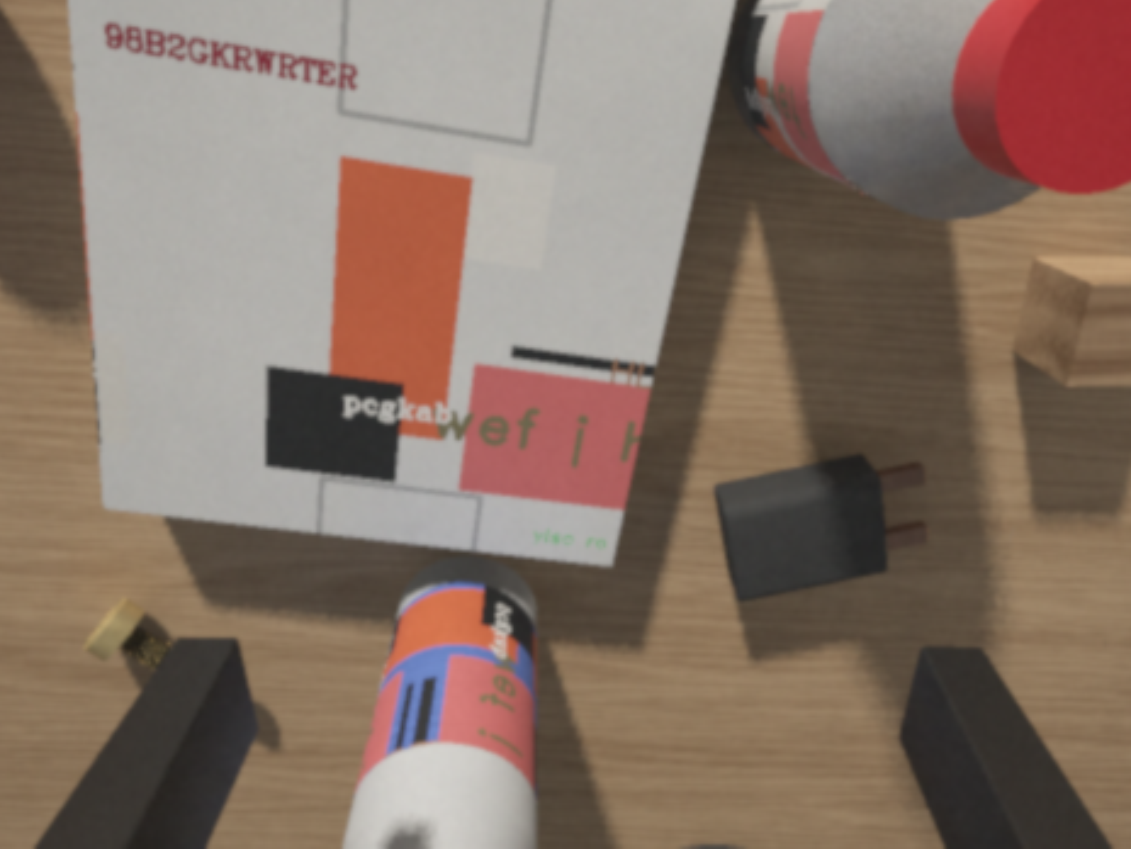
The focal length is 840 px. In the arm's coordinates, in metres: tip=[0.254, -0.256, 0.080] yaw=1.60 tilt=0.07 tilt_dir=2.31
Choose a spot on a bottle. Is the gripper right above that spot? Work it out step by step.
Bottle: pixel (453, 718)
Spot straight below the gripper: (559, 399)
Offset right in the picture: about -0.028 m
Offset up in the picture: about -0.067 m
Picture right, in the arm's axes = (cos(yaw), sin(yaw)) = (cos(1.60), sin(1.60)) = (-0.029, 1.000)
Picture up, in the arm's axes = (-sin(yaw), cos(yaw)) = (-1.000, -0.029)
Move = offset right * picture right + offset up * picture up = -0.028 * (-0.029, 1.000) + (-0.067) * (-1.000, -0.029) = (0.068, -0.026) m
Target = tip + move = (0.254, -0.256) + (0.068, -0.026) = (0.322, -0.282) m
Distance to move = sqrt(0.068^2 + (-0.026)^2) = 0.073 m
Lined up (within 0.02 m)? 0.073 >= 0.02, so no
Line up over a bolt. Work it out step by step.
Bolt: pixel (127, 636)
Spot straight below the gripper: (559, 399)
Offset right in the picture: about -0.138 m
Offset up in the picture: about -0.087 m
Picture right, in the arm's axes = (cos(yaw), sin(yaw)) = (cos(1.60), sin(1.60)) = (-0.029, 1.000)
Picture up, in the arm's axes = (-sin(yaw), cos(yaw)) = (-1.000, -0.029)
Move = offset right * picture right + offset up * picture up = -0.138 * (-0.029, 1.000) + (-0.087) * (-1.000, -0.029) = (0.091, -0.135) m
Target = tip + move = (0.254, -0.256) + (0.091, -0.135) = (0.345, -0.391) m
Distance to move = sqrt(0.091^2 + (-0.135)^2) = 0.163 m
Lined up to begin with (within 0.02 m)? 0.163 >= 0.02, so no
